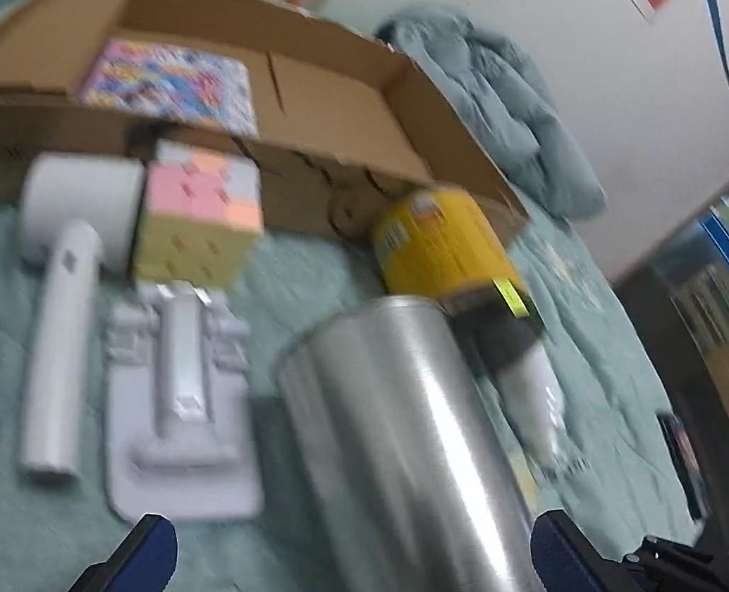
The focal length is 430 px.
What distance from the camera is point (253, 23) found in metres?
0.507

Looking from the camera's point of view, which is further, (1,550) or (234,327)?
(234,327)

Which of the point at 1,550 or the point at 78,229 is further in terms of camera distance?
the point at 78,229

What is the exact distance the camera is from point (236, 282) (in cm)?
27.4

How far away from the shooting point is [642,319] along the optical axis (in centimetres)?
251.3

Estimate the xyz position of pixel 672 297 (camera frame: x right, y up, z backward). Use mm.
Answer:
(2019, 103, -2361)

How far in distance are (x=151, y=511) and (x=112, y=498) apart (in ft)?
0.060

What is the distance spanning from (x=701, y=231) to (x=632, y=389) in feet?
8.403

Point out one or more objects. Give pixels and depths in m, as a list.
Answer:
- open cardboard box (338, 111): 0.527 m
- grey flat holder (182, 421): 0.176 m
- pastel cube (196, 217): 0.210 m
- colourful booklet (171, 84): 0.312 m

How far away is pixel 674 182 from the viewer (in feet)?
6.351

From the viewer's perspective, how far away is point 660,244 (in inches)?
96.32

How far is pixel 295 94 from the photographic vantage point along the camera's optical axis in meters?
0.501

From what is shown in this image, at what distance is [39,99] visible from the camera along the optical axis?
17.6 cm

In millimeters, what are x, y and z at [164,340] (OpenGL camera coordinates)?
(-98, -18, -198)

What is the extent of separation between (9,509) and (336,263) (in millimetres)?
275

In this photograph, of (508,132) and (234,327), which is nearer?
(234,327)

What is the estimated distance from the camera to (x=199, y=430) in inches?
6.98

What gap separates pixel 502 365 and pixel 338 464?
0.203 metres
